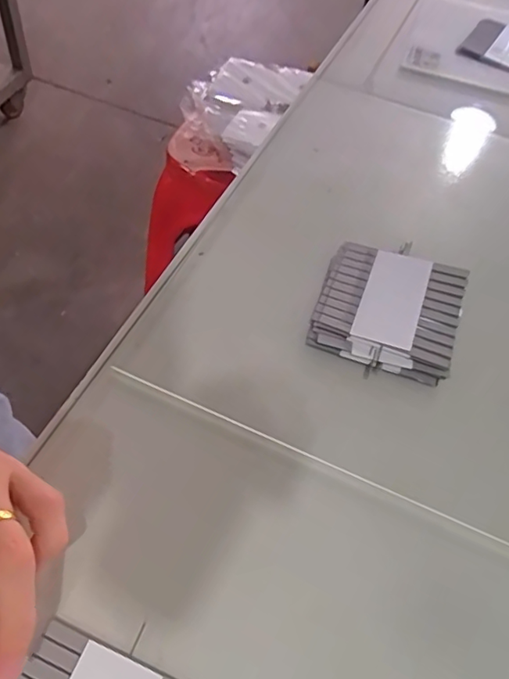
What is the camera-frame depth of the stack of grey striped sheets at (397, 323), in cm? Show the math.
Edges: (320, 290), (457, 331)
True size across the view ≈ 8.8 cm
Apparent size = √((457 - 320)² + (331 - 290)²) = 143 px
Focal length ≈ 540 px
Depth = focal length × true size / apparent size = 540 × 8.8 / 143 = 33.2 cm
